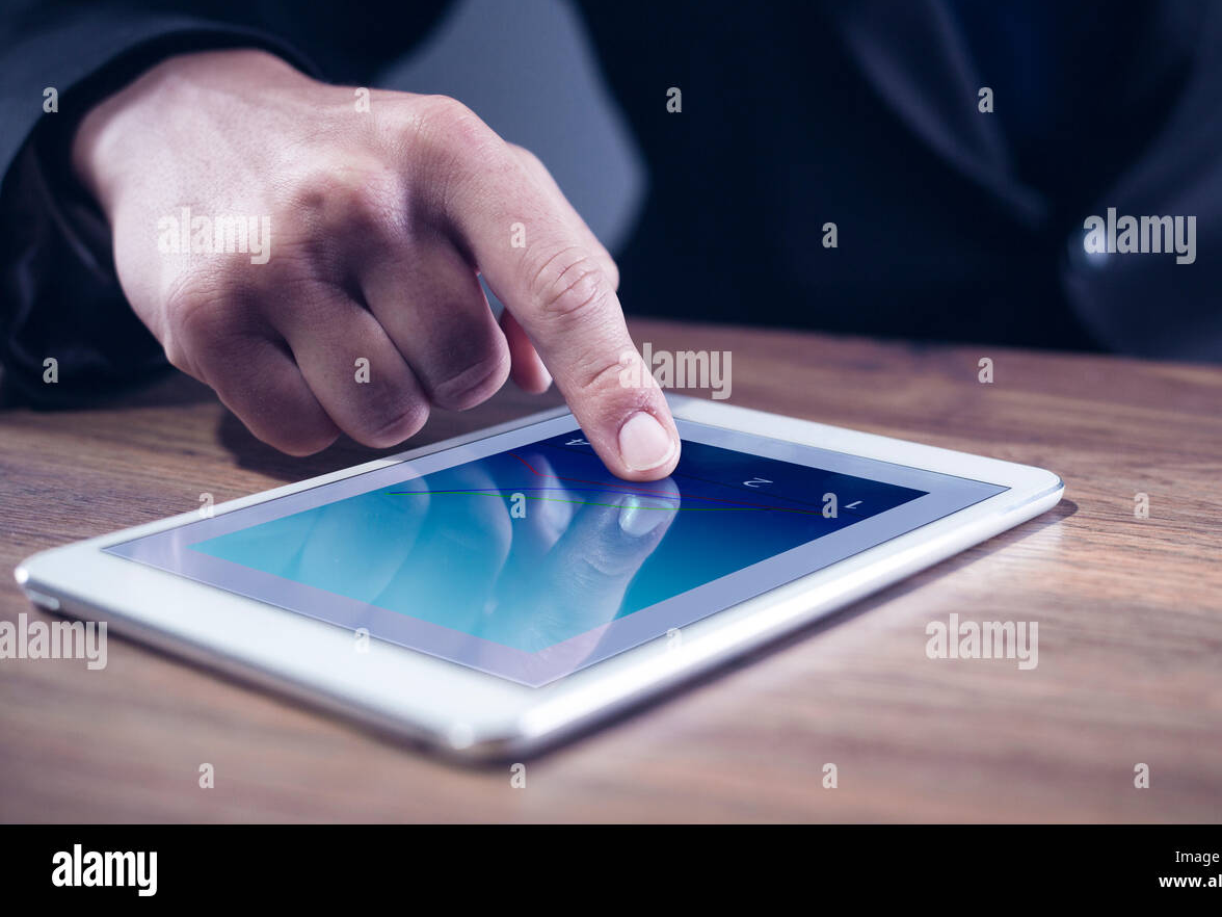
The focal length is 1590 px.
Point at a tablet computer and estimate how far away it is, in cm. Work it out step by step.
Position in the image: (535, 567)
Opposite edges: (32, 599), (1054, 502)
Span in pixels = √((1054 - 32)² + (599 - 502)²) = 1027 px
Real span ≈ 22.5 cm
Distance from the camera = focal length × real span / span in pixels = 1590 × 22.5 / 1027 = 34.8 cm
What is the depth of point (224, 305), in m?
0.438
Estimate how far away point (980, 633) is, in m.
0.340
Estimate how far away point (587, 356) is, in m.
0.423
